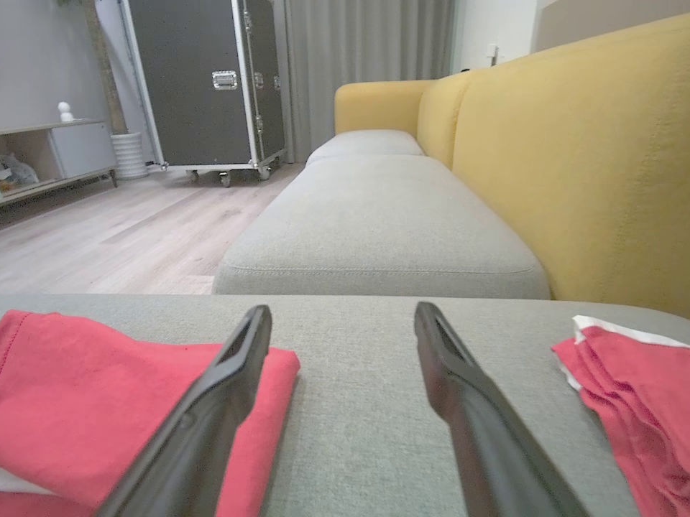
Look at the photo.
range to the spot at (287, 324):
13.2in.
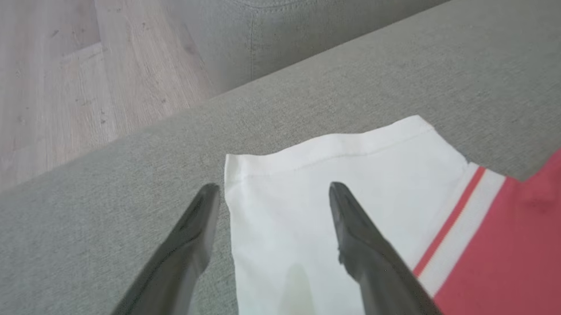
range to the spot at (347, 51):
9.9in.
